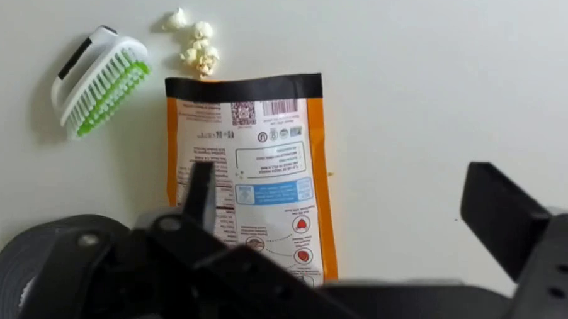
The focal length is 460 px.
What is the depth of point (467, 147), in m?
0.340
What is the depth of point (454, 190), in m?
0.343
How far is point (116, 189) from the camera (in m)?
0.429
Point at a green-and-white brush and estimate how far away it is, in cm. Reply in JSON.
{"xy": [102, 82], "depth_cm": 39.4}
